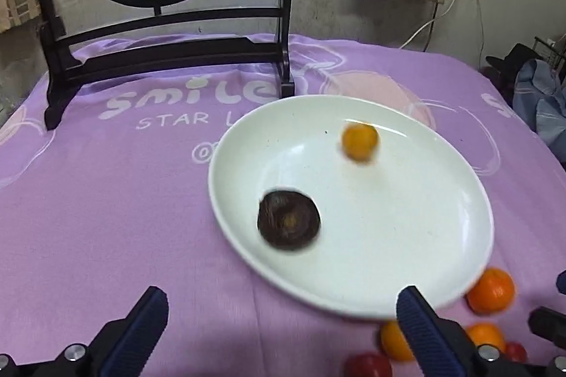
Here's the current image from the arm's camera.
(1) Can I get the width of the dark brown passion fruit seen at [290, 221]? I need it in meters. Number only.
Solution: 0.046
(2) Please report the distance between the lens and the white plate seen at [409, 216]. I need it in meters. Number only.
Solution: 0.254
